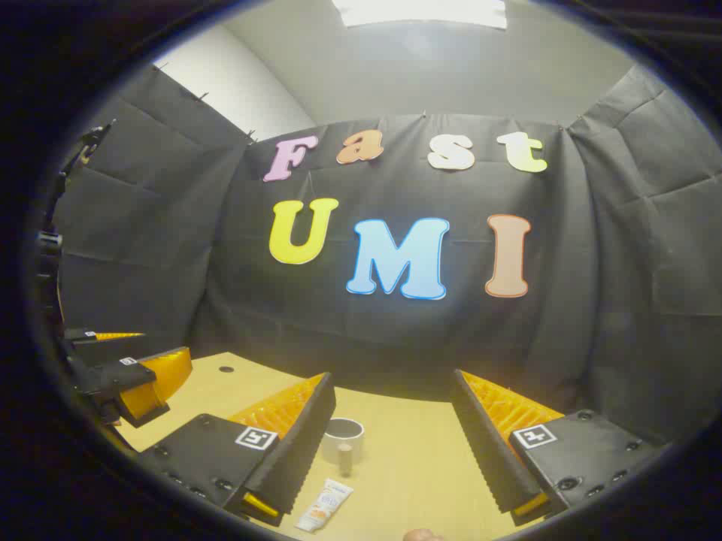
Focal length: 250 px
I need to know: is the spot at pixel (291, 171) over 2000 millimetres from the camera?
No.

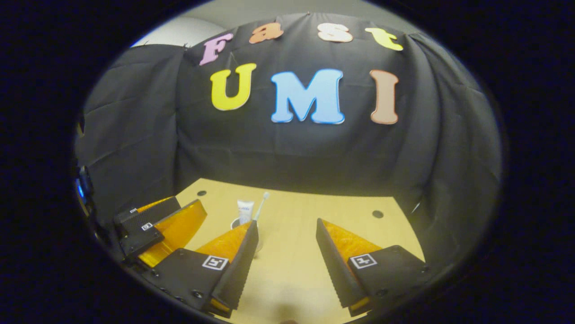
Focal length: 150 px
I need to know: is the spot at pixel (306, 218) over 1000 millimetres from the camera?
No.

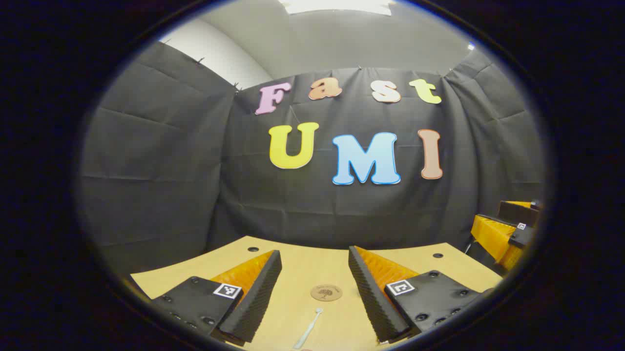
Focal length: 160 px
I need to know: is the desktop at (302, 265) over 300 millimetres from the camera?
Yes.

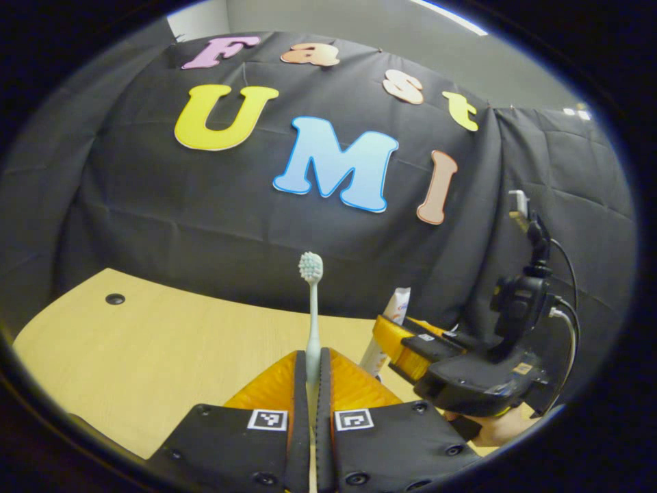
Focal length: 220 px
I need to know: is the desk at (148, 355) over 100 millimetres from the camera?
Yes.

